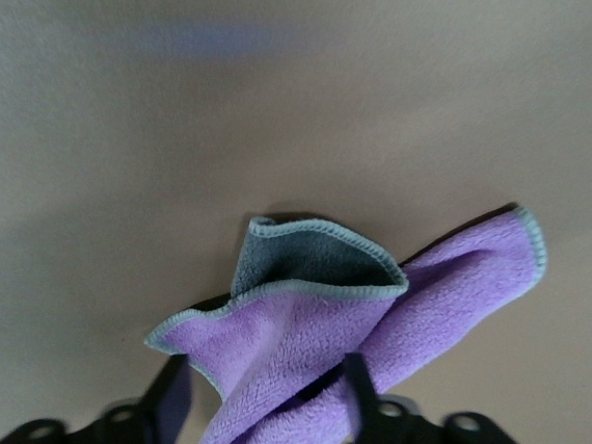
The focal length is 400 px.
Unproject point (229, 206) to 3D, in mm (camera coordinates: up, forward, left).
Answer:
(7, 175, 29)

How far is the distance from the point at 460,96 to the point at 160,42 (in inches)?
4.36

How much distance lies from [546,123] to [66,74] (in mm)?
183

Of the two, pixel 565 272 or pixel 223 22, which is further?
pixel 565 272

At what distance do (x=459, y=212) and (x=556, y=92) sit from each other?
0.06m

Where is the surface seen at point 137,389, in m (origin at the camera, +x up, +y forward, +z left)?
(-0.102, 0.243, 0.096)

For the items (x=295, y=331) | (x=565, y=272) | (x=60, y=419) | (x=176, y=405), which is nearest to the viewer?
(x=176, y=405)

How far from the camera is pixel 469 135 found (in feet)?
0.53

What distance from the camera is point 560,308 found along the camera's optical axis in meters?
0.22

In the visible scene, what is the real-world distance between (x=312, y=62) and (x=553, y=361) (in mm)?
232

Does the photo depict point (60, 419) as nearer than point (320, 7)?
No

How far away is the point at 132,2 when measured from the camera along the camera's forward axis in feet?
0.43

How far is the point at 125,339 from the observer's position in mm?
218

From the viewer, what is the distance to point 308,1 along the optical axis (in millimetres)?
132

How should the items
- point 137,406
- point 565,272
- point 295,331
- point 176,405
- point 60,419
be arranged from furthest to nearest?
1. point 60,419
2. point 565,272
3. point 295,331
4. point 176,405
5. point 137,406

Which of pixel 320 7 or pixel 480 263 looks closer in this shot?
pixel 320 7

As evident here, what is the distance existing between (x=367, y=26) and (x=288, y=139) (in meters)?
0.05

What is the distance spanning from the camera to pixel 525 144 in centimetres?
16.4

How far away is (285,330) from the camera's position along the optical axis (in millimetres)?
173

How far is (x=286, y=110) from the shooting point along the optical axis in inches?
5.99

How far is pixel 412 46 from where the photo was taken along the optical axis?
14.1 centimetres

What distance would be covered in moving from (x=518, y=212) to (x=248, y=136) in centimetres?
12.5

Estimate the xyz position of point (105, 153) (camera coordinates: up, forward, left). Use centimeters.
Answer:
(2.7, 15.8, 7.5)
